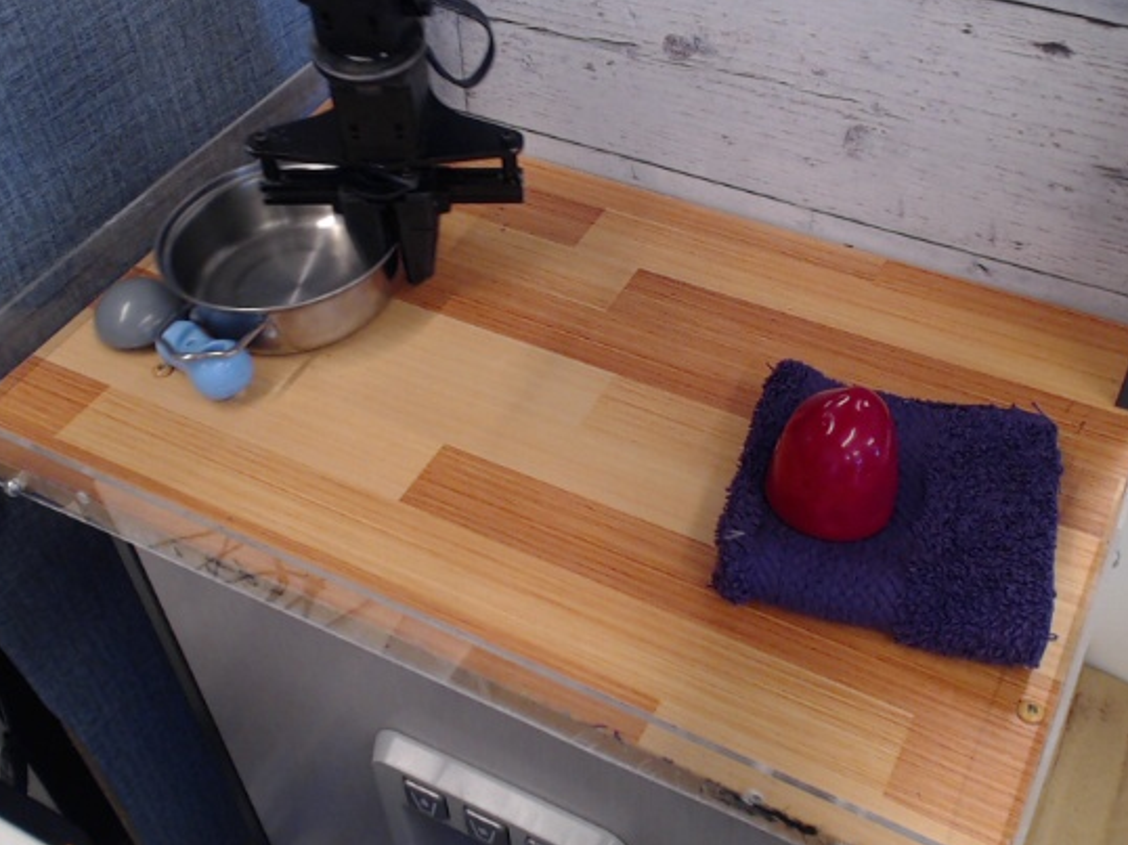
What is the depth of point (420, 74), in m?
0.475
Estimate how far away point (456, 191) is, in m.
0.494
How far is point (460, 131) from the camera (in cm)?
48.2
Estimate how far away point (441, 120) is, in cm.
48.6
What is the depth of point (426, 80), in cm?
49.2
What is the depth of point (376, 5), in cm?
41.9
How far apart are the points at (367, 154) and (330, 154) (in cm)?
1.6
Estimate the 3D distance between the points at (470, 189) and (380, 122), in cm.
4.8
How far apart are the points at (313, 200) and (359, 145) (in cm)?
4.1
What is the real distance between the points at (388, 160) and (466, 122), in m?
0.035
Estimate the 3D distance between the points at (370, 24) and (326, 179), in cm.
8.4
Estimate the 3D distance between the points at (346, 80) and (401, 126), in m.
0.032
